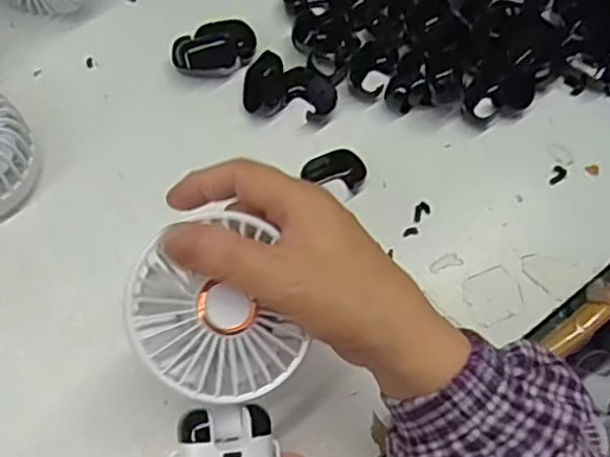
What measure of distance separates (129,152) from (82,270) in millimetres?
93

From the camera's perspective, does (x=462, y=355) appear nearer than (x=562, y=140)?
Yes

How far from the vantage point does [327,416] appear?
39.2 centimetres

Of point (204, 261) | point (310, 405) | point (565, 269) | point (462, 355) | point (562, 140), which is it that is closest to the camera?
point (204, 261)

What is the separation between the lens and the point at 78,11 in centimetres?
50.3

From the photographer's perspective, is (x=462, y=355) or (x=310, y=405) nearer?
(x=462, y=355)

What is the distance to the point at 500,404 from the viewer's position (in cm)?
29.5

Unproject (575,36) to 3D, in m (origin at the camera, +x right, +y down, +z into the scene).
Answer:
(0.197, -0.138, 0.517)

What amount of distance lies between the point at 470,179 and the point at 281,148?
133 mm

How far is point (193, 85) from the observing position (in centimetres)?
48.9

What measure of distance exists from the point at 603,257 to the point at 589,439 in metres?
0.429

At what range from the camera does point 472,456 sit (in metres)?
0.292

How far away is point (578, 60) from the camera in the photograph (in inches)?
20.19

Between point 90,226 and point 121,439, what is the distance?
0.462ft

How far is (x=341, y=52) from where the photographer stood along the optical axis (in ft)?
1.629

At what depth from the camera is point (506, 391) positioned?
29.8cm

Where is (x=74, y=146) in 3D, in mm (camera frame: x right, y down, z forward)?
(-158, -55, 459)

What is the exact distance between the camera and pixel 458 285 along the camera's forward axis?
0.438 metres

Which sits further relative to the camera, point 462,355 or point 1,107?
point 1,107

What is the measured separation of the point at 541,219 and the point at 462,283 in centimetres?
7.4

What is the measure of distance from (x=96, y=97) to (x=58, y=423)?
230 millimetres

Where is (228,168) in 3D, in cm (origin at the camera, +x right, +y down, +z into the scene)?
(-3.8, -2.8, 32.9)

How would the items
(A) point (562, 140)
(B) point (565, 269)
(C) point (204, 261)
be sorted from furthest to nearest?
(A) point (562, 140)
(B) point (565, 269)
(C) point (204, 261)
